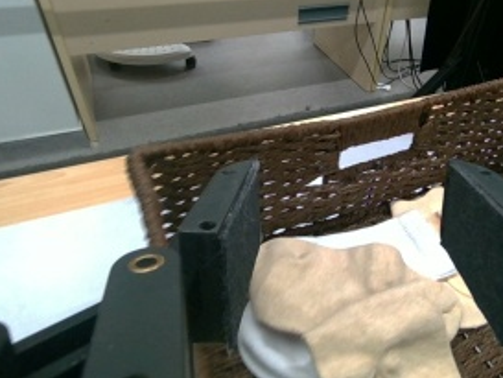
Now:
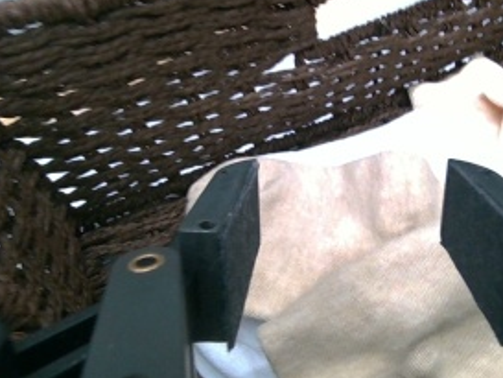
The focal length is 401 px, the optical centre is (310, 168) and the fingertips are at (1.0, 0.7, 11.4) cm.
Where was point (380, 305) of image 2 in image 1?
[370, 325]
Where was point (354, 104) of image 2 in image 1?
[353, 209]
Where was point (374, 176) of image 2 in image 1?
[367, 257]
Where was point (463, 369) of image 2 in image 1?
[413, 372]
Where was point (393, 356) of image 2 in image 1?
[375, 355]
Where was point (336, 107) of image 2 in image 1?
[341, 210]
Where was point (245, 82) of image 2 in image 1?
[292, 190]
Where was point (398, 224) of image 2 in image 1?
[381, 286]
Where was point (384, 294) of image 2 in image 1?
[372, 320]
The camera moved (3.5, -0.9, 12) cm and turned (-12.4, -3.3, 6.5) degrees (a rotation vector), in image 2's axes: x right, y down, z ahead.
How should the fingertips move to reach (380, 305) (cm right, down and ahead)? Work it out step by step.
Match in image 1: (370, 325)
Lens distortion: small
Without the rotation = (370, 325) rotated by (12.4, 3.3, -6.5) degrees = (402, 224)
Shift in y = 224 − 305 = -81 px
Pixels from centre = 224 − 168 = 56 px
Depth = (focal length × move down − pixels from centre × move ahead) ÷ shift = (401 × (-0.9) − 56 × 12) ÷ (-81) = (-360.9 − 672) ÷ (-81) = -1032.9 ÷ (-81) = 12.8 cm
Right of the camera = (x − centre x) × depth ÷ focal length = (380 − 310) × 12.8 ÷ 401 = 2.2 cm
Down from the camera = (y − centre y) × depth ÷ focal length = (305 − 168) × 12.8 ÷ 401 = 4.4 cm
From the fingertips = (right, down, depth) − fingertips = (2.2, 4.4, 12.8) − (1.0, 0.7, 11.4) = (1.2, 3.7, 1.4) cm
Is that point where the fingertips would close? no
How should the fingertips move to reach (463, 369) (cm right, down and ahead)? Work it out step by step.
Match in image 1: (413, 372)
Lens distortion: small
Without the rotation = (413, 372) rotated by (12.4, 3.3, -6.5) degrees = (446, 262)
Shift in y = 262 − 369 = -107 px
Pixels from centre = 262 − 168 = 94 px
Depth = (focal length × move down − pixels from centre × move ahead) ÷ shift = (401 × (-0.9) − 94 × 12) ÷ (-107) = (-360.9 − 1128) ÷ (-107) = -1488.9 ÷ (-107) = 13.9 cm
Right of the camera ≈ 5.4 cm
Down from the camera ≈ 7.1 cm
From the fingertips = (right, down, depth) − fingertips = (5.4, 7.1, 13.9) − (1.0, 0.7, 11.4) = (4.4, 6.4, 2.5) cm
Is that point where the fingertips would close? no
